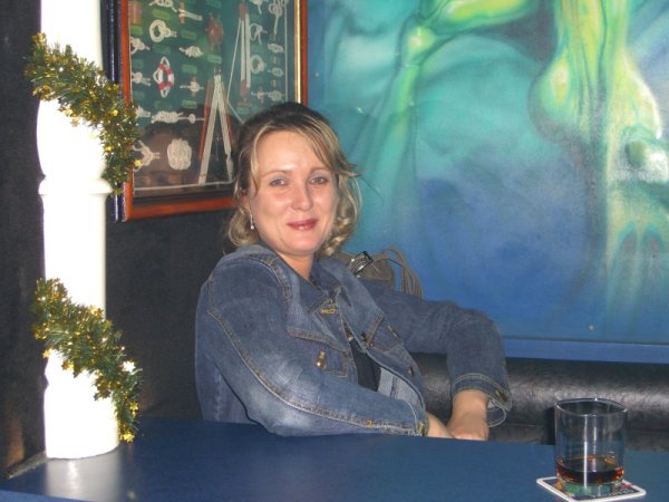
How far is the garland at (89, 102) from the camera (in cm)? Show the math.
Edge pixels: (33, 37), (140, 167)
True size ≈ 20.6 cm
Size in the image = sqrt((140 - 33)^2 + (167 - 37)^2) = 168 px
Focal length ≈ 1100 px
Depth = focal length * true size / size in the image = 1100 * 20.6 / 168 = 134.9 cm
